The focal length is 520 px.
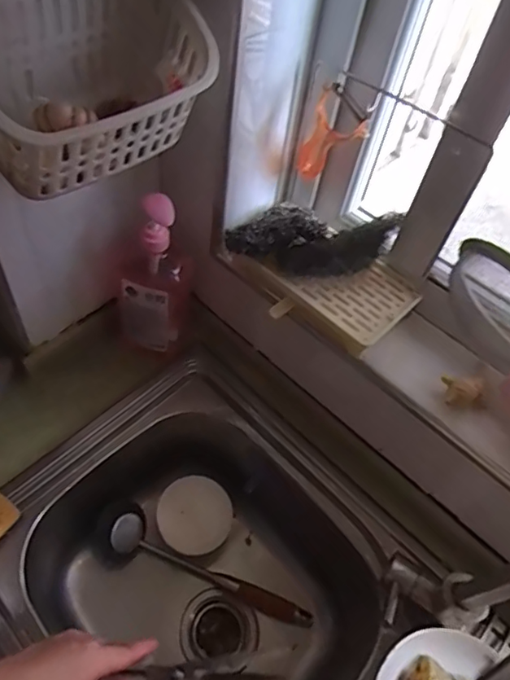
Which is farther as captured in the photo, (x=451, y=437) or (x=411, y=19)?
(x=451, y=437)

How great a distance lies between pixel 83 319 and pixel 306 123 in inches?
16.00

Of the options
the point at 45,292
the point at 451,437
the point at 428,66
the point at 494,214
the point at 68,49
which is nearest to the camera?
the point at 68,49

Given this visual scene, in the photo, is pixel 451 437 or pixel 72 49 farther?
pixel 451 437

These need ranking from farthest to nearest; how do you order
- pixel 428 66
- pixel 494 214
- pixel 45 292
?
pixel 428 66, pixel 45 292, pixel 494 214

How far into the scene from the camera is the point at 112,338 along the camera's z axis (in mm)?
744

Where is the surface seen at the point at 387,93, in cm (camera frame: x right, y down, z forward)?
(14.0, -26.2, 54.8)

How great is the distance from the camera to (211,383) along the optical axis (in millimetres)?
774

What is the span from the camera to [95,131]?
39.1 cm

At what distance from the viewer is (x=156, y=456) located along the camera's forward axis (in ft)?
2.58

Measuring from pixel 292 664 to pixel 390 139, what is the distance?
2.990 feet

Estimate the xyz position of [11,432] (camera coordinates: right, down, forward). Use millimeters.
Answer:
(-327, 123, 690)

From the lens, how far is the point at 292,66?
0.55m

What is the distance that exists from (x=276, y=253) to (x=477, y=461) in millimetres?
315

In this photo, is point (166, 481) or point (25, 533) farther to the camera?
point (166, 481)

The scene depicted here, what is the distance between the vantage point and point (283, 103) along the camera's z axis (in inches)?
23.00

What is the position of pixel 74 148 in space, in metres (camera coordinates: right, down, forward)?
(-0.143, -0.151, 0.398)

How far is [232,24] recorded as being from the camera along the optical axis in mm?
459

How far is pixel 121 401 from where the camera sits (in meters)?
0.73

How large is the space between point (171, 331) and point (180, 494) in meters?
0.28

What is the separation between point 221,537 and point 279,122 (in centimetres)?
58.7

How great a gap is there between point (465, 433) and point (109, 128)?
0.47m

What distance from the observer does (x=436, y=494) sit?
0.65m
